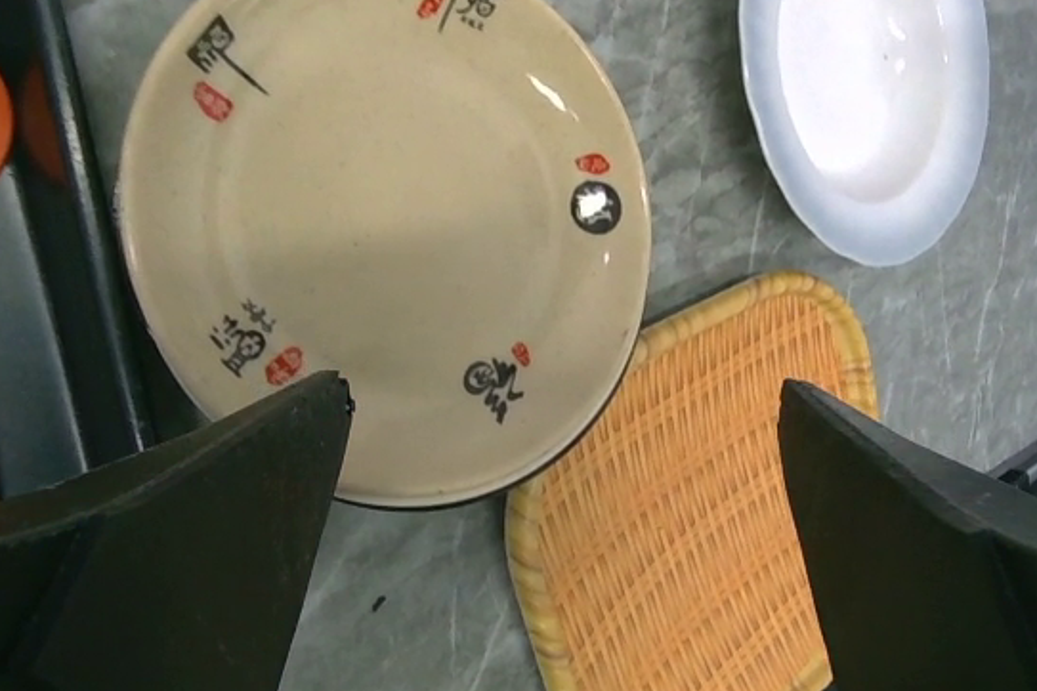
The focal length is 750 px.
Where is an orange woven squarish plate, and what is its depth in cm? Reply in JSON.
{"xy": [659, 575], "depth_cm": 30.1}
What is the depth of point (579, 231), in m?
0.247
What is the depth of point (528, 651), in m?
0.278
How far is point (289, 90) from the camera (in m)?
0.194
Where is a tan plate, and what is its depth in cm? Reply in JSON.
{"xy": [384, 176], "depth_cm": 21.3}
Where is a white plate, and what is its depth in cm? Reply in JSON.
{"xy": [864, 33], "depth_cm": 35.9}
